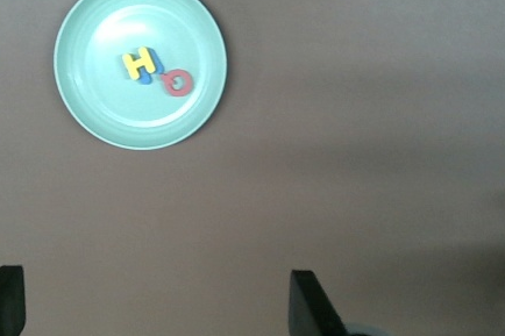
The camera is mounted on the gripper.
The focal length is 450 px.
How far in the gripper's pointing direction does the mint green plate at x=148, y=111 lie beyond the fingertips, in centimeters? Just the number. 39
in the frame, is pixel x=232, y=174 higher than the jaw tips Yes
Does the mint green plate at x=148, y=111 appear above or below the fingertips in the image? Above
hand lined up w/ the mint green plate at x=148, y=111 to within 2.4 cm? No
